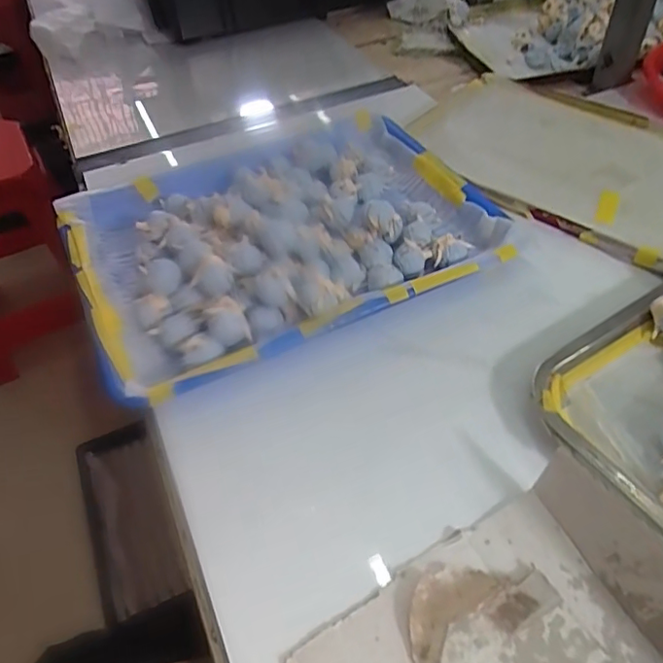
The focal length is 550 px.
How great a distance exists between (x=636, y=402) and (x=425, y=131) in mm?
368

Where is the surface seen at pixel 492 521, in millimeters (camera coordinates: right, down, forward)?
(91, 107, 311)

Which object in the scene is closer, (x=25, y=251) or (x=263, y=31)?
(x=263, y=31)

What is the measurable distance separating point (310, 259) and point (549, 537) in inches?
9.80

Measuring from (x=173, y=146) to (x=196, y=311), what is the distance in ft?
0.97

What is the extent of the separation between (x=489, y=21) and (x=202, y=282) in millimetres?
698

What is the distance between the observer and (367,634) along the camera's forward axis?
27.6cm

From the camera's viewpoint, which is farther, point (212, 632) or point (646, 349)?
point (646, 349)

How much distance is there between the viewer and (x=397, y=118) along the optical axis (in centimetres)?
60.1

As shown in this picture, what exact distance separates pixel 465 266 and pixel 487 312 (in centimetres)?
3.9

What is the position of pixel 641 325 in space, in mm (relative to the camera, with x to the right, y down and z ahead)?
(219, -4, 389)

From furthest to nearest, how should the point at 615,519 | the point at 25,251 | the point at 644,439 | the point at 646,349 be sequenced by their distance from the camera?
the point at 25,251
the point at 646,349
the point at 644,439
the point at 615,519

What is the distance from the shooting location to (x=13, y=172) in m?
1.13

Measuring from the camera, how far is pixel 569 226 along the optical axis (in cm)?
48.2

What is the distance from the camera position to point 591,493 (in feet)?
0.92

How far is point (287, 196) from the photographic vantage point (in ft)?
1.52

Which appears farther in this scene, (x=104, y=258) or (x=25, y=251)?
(x=25, y=251)

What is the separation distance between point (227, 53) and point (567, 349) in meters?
0.90

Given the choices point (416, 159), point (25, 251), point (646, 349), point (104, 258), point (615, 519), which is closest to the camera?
point (615, 519)

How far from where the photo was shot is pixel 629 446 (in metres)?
0.34

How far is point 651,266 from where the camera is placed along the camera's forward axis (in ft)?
1.43

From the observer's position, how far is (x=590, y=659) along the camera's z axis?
0.864 ft

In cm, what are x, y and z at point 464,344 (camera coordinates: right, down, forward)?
(9.5, 0.9, 39.3)
